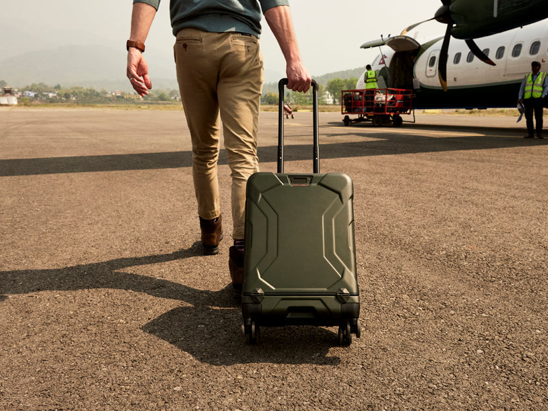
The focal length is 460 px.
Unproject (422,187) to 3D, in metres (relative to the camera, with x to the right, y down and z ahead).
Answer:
(1.85, -0.22, 5.66)

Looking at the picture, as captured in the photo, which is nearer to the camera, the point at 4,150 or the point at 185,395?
the point at 185,395

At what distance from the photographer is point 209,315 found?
239 centimetres

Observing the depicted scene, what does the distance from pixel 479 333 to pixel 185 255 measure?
2043mm

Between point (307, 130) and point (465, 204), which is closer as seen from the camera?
point (465, 204)

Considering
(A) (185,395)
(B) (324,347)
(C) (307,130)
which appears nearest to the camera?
(A) (185,395)

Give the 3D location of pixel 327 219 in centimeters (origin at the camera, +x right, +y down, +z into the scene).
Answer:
(24, 6, 209)

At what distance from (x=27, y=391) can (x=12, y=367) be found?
222mm

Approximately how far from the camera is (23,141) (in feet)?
40.2

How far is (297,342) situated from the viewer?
211cm

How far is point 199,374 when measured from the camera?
185cm

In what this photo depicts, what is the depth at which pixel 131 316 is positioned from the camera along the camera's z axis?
2403mm

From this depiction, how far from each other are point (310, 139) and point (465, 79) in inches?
272

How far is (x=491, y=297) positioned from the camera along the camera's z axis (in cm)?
254

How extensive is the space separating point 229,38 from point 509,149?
8436 millimetres

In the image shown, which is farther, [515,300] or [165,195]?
[165,195]

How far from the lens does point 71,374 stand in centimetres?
187

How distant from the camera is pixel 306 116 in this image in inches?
1274

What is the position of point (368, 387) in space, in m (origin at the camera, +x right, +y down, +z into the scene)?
(0.36, 0.69, 1.73)

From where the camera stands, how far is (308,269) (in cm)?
200

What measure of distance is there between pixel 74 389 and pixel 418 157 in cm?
775

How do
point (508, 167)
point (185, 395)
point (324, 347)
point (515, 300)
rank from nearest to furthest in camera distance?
1. point (185, 395)
2. point (324, 347)
3. point (515, 300)
4. point (508, 167)

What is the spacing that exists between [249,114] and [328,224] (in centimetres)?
89
